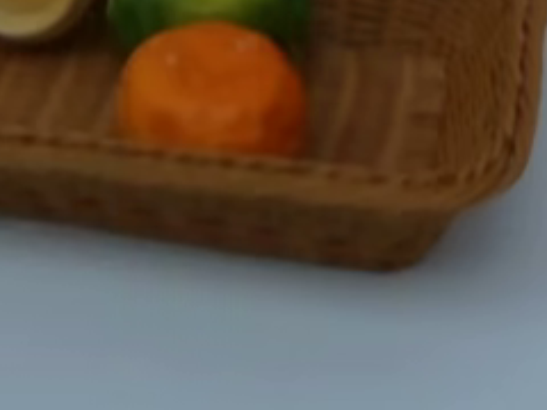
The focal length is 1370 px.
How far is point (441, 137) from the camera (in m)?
0.57
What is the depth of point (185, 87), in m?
0.52
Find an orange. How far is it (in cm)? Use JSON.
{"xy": [203, 85], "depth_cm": 51.8}
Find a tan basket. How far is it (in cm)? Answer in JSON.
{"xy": [436, 67], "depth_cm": 61.1}
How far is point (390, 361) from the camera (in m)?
0.51
